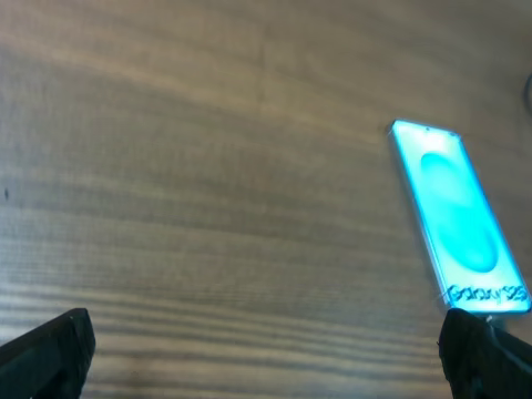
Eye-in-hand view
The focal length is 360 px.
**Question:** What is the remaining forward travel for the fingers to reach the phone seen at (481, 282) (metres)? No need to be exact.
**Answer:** 0.10 metres

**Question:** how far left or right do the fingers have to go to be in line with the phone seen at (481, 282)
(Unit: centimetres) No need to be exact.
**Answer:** right by 13 centimetres

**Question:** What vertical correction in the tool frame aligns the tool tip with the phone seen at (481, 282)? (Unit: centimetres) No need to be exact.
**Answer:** down by 7 centimetres

